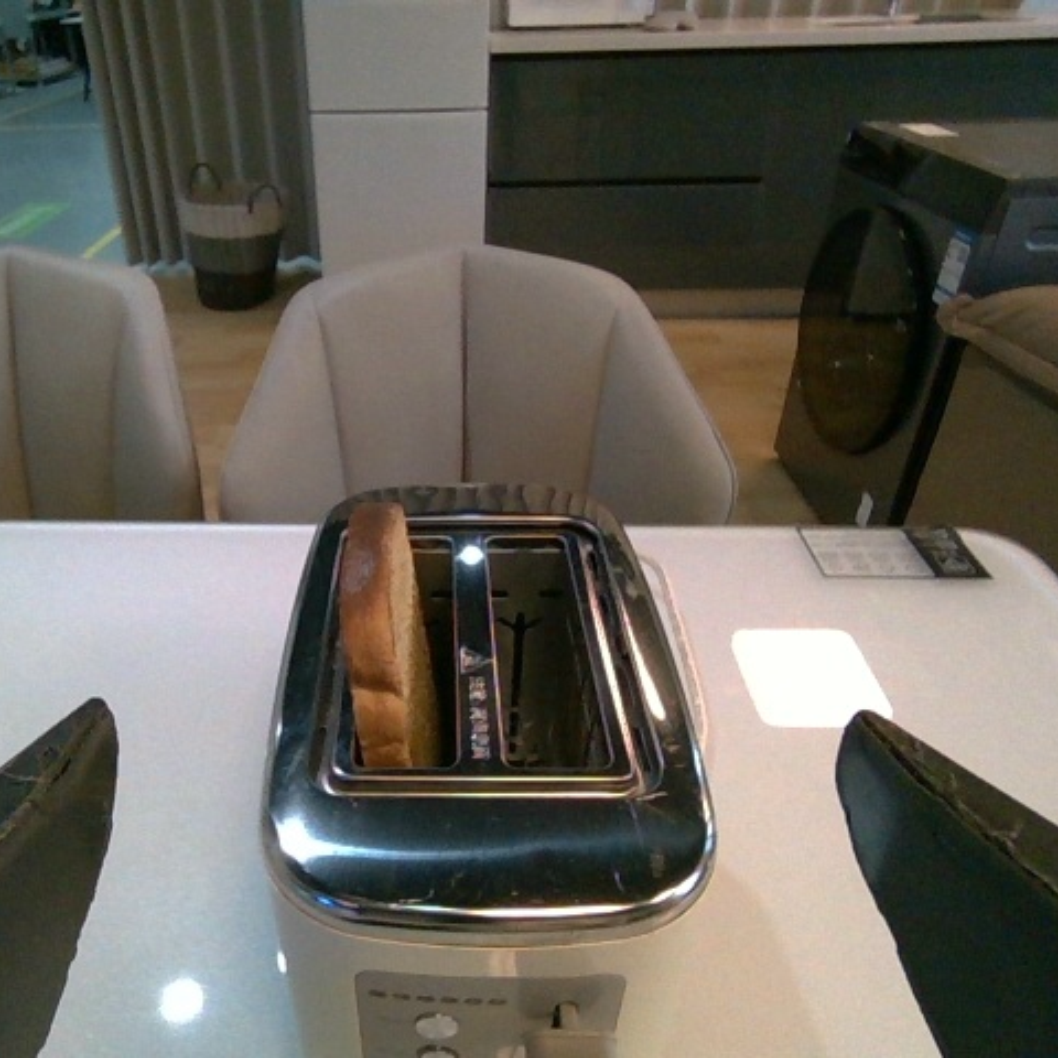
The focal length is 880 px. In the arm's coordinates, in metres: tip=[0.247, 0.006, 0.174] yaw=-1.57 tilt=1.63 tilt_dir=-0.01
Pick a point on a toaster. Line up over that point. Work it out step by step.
Toaster: at (486, 862)
Where the gripper would land: below the image
Error right in the image ≈ 0.013 m
Error up in the image ≈ 0.110 m
Image right, in the arm's axes = (cos(yaw), sin(yaw)) = (cos(-1.57), sin(-1.57)) = (0.001, -1.000)
Image up, in the arm's axes = (-sin(yaw), cos(yaw)) = (1.000, 0.001)
Move = error right * image right + error up * image up = 0.013 * (0.001, -1.000) + 0.110 * (1.000, 0.001) = (0.110, -0.013) m
Target = tip + move = (0.247, 0.006) + (0.110, -0.013) = (0.357, -0.007) m
Distance to move = sqrt(0.110^2 + (-0.013)^2) = 0.111 m
Lined up already (within 0.02 m)? 0.111 >= 0.02, so no
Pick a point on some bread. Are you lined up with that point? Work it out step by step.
Bread: at (384, 640)
Where the gripper would land: below the image
Error right in the image ≈ -0.017 m
Error up in the image ≈ 0.172 m
Image right, in the arm's axes = (cos(yaw), sin(yaw)) = (cos(-1.57), sin(-1.57)) = (0.001, -1.000)
Image up, in the arm's axes = (-sin(yaw), cos(yaw)) = (1.000, 0.001)
Move = error right * image right + error up * image up = -0.017 * (0.001, -1.000) + 0.172 * (1.000, 0.001) = (0.172, 0.017) m
Target = tip + move = (0.247, 0.006) + (0.172, 0.017) = (0.419, 0.023) m
Distance to move = sqrt(0.172^2 + 0.017^2) = 0.173 m
Lined up (within 0.02 m)? 0.173 >= 0.02, so no
